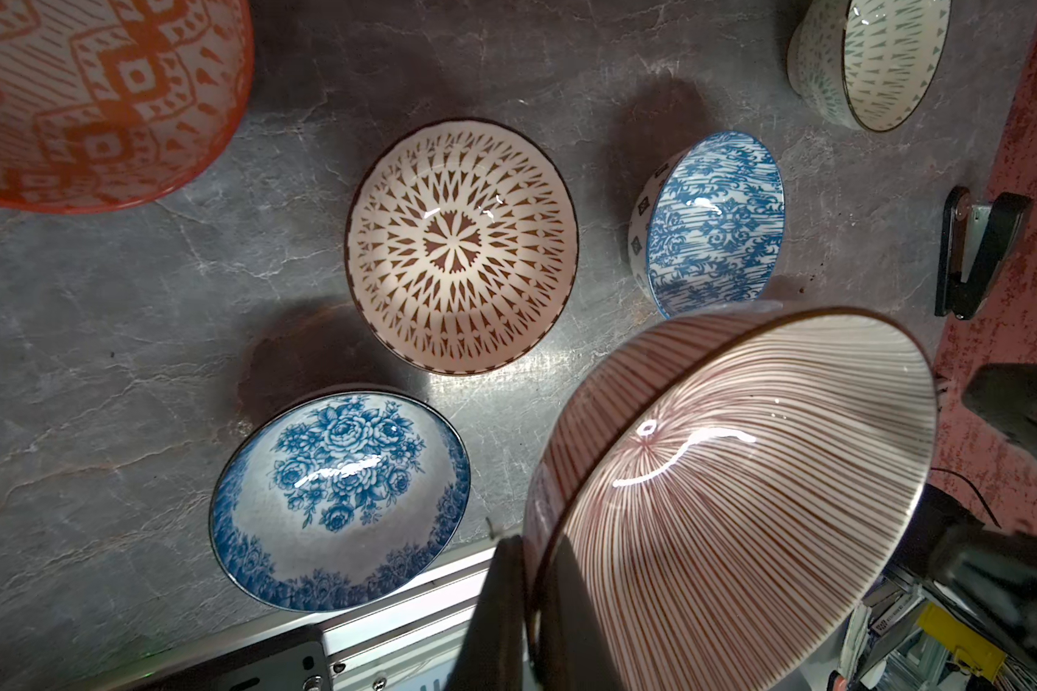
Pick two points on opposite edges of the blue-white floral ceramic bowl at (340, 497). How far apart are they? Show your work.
True size ≈ 10.8 cm
Edges: (293, 408), (386, 594)
Size in pixels = sqrt((386 - 293)^2 + (594 - 408)^2) = 208 px
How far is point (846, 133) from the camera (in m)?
0.370
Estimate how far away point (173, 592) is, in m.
0.231
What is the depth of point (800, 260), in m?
0.390
